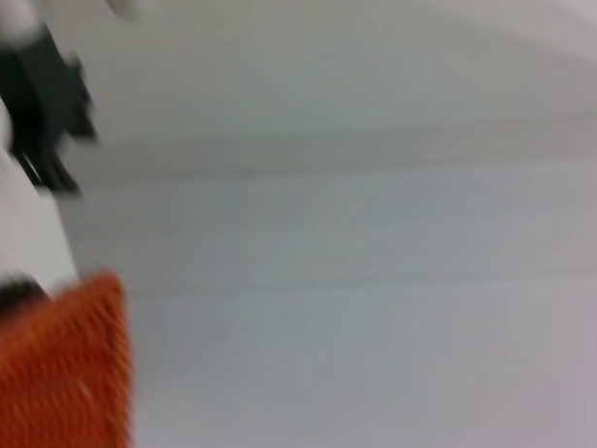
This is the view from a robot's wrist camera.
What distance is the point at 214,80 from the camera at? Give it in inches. That's 25.9 inches.
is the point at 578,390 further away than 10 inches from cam Yes.
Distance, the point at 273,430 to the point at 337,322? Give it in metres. Just about 0.130 metres.
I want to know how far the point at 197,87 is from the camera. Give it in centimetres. Its depth is about 66.3 centimetres.
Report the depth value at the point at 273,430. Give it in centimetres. Roughly 61.6 centimetres from the viewpoint.
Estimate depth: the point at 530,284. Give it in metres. Looks like 0.643 metres.
